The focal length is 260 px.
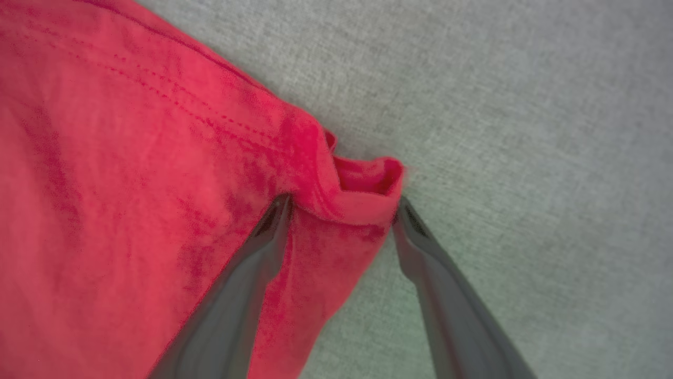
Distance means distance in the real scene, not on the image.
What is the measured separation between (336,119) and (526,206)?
0.066 metres

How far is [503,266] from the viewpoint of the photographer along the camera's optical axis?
0.279 ft

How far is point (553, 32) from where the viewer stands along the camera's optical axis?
71 mm

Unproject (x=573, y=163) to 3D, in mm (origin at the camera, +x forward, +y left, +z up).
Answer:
(80, -76, 7)

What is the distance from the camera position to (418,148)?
75 mm

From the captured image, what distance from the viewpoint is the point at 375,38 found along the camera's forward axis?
0.222 feet

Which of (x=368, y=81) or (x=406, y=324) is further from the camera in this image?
(x=406, y=324)

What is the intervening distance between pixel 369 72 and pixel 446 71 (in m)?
0.022

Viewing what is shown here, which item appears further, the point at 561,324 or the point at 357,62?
the point at 561,324

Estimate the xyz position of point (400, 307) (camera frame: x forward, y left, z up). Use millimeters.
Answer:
(93, -24, -44)

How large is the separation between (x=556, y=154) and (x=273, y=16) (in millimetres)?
94

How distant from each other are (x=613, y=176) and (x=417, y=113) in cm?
7.3

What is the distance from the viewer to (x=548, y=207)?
0.082 m

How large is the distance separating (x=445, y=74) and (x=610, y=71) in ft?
0.182

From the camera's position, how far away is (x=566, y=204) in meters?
0.082

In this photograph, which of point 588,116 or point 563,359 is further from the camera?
point 563,359

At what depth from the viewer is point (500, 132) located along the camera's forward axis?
0.075 meters

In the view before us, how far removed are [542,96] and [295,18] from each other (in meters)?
0.075

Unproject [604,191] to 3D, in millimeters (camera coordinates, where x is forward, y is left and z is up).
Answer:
(83, -91, -2)

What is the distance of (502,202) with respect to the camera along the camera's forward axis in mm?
80

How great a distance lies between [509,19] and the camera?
0.228 ft
